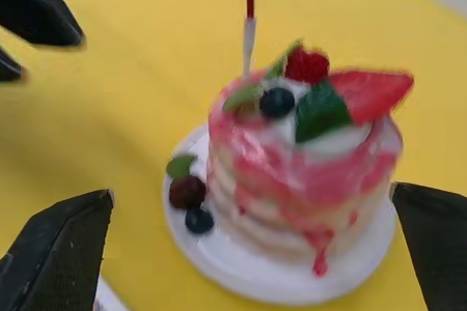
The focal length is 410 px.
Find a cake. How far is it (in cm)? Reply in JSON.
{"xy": [306, 142], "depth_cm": 15.9}
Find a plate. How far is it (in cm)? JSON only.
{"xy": [253, 275], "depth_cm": 18.7}
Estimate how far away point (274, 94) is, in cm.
16.4
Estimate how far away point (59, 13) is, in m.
0.165
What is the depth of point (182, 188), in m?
0.205
